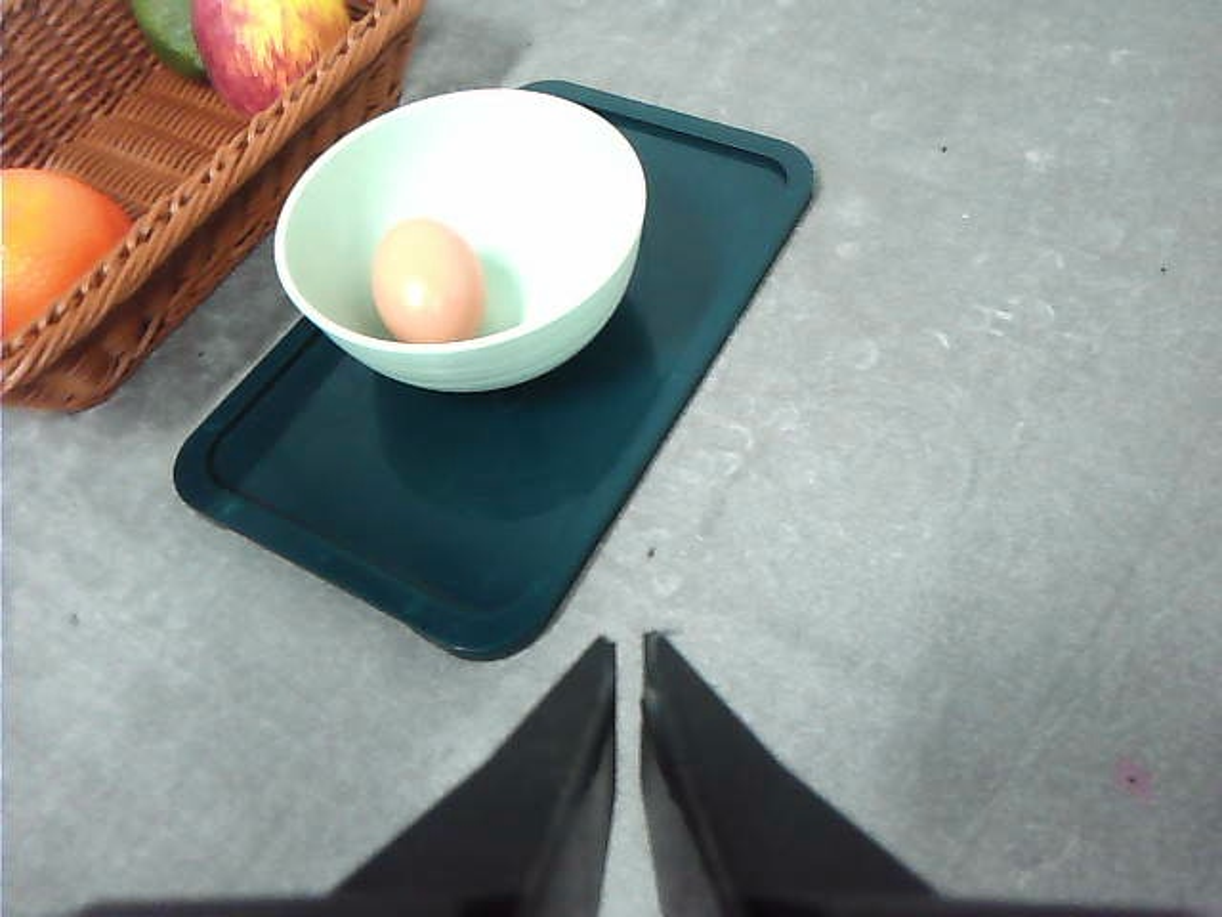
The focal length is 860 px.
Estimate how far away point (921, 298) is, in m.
0.351
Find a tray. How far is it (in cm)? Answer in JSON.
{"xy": [573, 478], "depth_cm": 31.5}
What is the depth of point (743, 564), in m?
0.296
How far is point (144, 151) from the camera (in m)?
0.424
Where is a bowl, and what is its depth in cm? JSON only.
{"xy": [554, 193], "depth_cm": 34.1}
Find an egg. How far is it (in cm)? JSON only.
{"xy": [426, 279], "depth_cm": 31.4}
